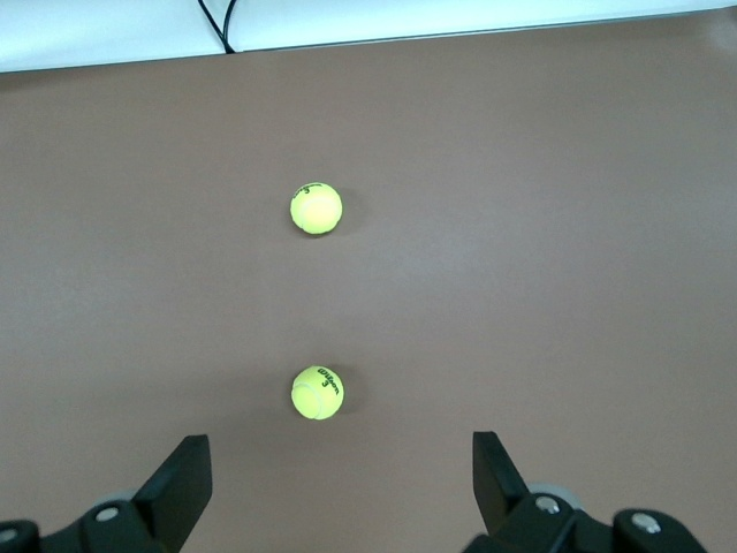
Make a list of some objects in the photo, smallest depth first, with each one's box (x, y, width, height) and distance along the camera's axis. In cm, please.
- yellow tennis ball: [291, 365, 53, 56]; 56.1 cm
- yellow tennis ball: [290, 182, 52, 52]; 57.1 cm

